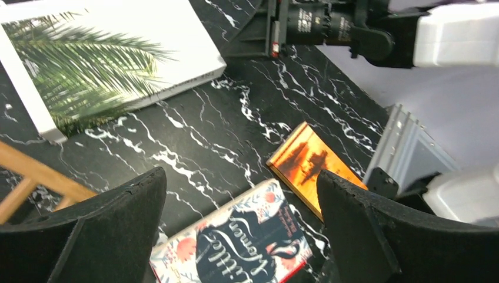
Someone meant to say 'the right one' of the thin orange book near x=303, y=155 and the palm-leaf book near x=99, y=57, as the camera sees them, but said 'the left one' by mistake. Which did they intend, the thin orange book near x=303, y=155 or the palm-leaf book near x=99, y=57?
the thin orange book

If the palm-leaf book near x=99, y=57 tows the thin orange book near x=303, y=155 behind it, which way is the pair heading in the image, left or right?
left

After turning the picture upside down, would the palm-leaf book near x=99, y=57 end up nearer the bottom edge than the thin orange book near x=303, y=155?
yes

